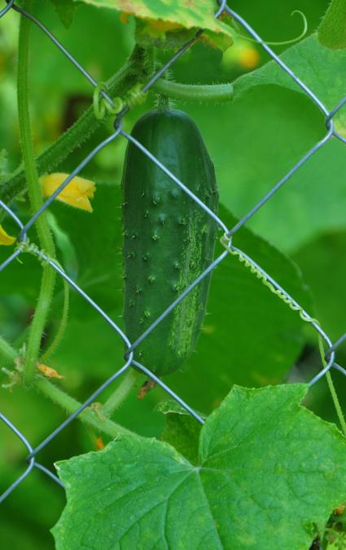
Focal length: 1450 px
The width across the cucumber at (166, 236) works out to 34 millimetres.
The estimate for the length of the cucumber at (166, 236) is 101 millimetres.
